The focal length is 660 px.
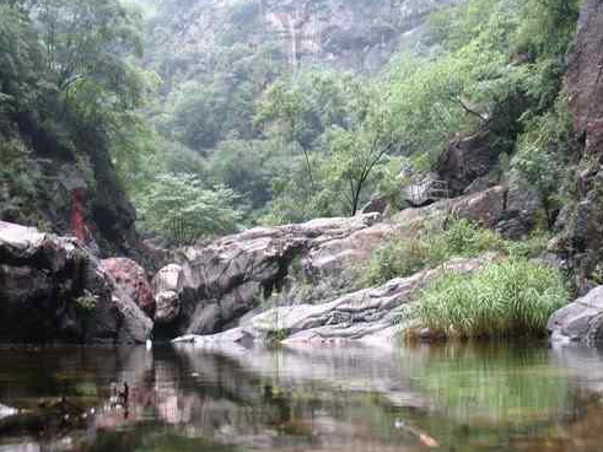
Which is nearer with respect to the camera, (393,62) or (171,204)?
(171,204)

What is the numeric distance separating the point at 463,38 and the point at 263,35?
139 ft

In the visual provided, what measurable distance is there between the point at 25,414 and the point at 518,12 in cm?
2853

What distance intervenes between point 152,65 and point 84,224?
47.4 meters

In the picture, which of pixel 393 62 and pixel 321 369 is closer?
pixel 321 369

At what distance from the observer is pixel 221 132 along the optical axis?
58.7 metres

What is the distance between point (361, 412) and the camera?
3828mm

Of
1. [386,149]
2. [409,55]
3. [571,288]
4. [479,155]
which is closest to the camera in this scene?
[571,288]

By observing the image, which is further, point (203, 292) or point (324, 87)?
point (324, 87)

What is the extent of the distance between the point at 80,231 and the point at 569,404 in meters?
25.8

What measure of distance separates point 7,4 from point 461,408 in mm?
28714

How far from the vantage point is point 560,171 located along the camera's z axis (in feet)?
61.7

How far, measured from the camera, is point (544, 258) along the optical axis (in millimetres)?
16613

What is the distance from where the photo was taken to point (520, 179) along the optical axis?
20428mm

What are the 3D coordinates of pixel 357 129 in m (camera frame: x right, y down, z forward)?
(2.75, -4.69, 32.18)

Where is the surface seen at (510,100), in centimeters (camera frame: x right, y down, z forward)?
(758, -457, 2400)

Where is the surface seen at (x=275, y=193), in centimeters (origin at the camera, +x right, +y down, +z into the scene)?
(-168, -212, 4310)

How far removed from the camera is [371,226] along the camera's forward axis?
78.4 feet

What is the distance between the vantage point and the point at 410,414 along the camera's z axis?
3.65 meters

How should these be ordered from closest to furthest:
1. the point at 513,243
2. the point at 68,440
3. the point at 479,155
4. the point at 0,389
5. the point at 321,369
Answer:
the point at 68,440, the point at 0,389, the point at 321,369, the point at 513,243, the point at 479,155

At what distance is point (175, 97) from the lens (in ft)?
206

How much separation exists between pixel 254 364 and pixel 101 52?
2577 cm

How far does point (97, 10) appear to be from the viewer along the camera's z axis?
30102mm
